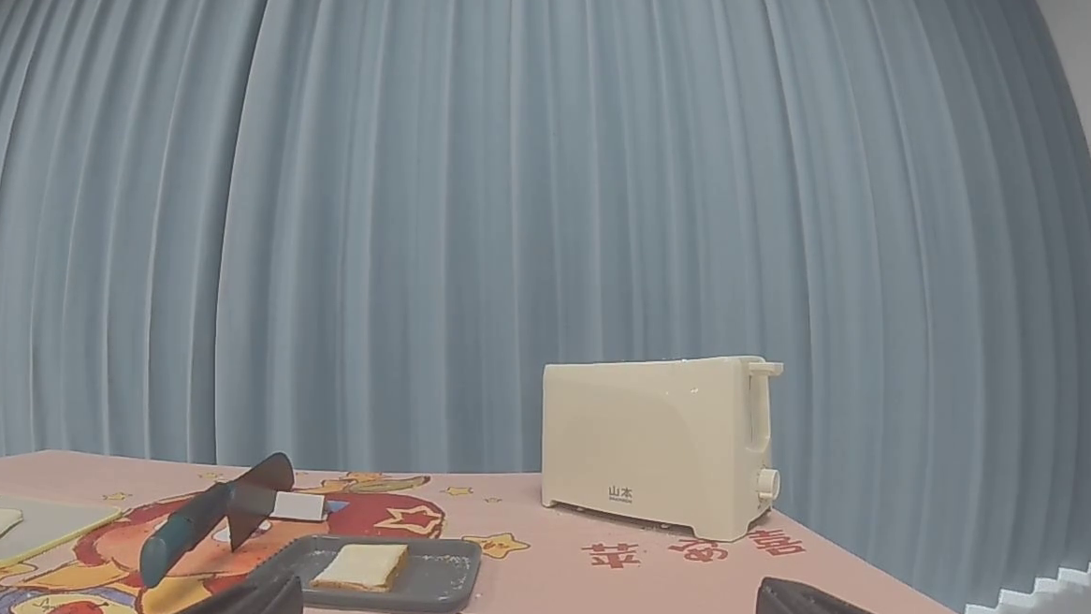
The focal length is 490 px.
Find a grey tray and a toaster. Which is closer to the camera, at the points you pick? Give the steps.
Grey tray: pixel (436, 577), depth ≈ 33.3 cm
Toaster: pixel (667, 442), depth ≈ 42.9 cm
Depths: 33.3 < 42.9
Closer: grey tray
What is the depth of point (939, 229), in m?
1.223
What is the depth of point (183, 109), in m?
1.249
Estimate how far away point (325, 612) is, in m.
0.276
